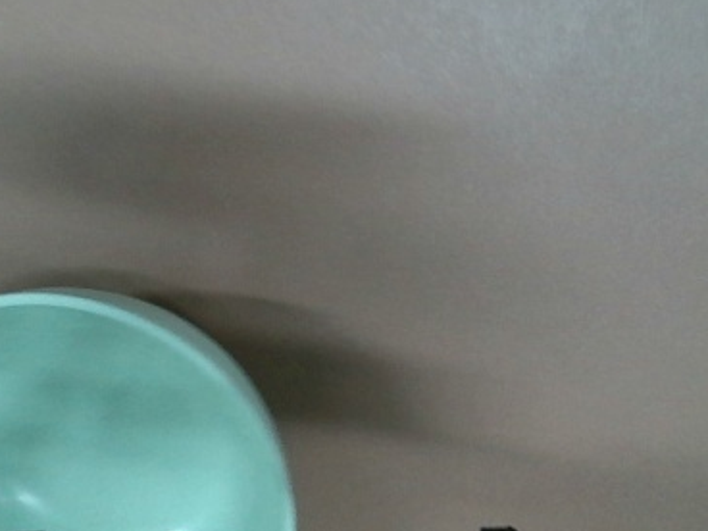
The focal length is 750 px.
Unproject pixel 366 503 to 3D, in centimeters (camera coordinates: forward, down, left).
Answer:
(26.3, 8.4, -0.4)

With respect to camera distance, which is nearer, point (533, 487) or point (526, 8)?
point (526, 8)

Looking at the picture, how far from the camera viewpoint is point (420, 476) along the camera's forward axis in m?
0.259

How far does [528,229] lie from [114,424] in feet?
0.504

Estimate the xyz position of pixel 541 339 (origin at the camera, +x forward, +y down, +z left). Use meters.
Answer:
(0.245, 0.024, -0.061)

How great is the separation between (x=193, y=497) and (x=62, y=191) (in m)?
0.114

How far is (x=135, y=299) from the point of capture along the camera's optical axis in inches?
9.69

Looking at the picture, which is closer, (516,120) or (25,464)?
(516,120)

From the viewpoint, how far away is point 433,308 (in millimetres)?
243

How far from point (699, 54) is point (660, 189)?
0.040 meters

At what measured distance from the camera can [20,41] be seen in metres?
0.224

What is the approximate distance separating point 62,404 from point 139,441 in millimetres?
29

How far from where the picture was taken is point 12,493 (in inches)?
10.22

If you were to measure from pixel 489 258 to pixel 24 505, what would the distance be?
0.186 metres

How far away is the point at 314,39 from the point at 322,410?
122mm

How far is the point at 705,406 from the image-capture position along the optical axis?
9.80 inches

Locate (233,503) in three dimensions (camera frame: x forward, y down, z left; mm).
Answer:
(253, 82, 41)

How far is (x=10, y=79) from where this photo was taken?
0.746 feet

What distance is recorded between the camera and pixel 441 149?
230 mm

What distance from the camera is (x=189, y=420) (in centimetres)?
25.2

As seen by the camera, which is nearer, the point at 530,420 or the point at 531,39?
the point at 531,39
